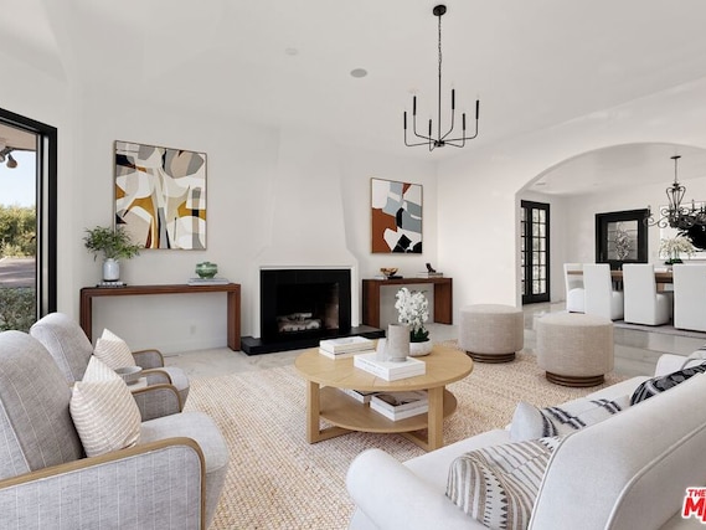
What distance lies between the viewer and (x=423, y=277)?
6.36m

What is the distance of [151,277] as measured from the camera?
4.44 m

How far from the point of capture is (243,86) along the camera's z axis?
3957 mm

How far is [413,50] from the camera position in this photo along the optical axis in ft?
10.9

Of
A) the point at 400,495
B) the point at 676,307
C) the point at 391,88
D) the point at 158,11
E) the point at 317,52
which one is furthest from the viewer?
the point at 676,307

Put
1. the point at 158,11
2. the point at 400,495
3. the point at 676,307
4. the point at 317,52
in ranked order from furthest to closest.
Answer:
1. the point at 676,307
2. the point at 317,52
3. the point at 158,11
4. the point at 400,495

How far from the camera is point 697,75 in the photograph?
3.83 m

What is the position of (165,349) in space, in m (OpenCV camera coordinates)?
(-2.13, 0.96, 4.51)

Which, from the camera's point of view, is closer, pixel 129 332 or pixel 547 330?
pixel 547 330

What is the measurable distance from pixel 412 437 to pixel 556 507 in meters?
1.80

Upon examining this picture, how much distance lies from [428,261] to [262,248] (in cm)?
296

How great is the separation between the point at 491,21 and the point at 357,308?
3559mm

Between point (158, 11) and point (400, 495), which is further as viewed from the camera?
point (158, 11)

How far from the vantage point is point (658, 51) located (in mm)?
3395

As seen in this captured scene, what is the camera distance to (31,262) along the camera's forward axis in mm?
3330

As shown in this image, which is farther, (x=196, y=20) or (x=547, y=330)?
(x=547, y=330)

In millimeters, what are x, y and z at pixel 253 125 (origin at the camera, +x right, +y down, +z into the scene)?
(-1259, -1759, 5053)

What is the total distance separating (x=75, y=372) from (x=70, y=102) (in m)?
2.81

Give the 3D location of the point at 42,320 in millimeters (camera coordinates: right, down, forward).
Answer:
(-1557, 280, 1980)

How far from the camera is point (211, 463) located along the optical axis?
4.52 ft

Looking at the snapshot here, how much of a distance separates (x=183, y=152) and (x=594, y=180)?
7547 mm

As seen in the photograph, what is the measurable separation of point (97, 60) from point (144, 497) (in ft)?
11.9

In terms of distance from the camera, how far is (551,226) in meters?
9.74
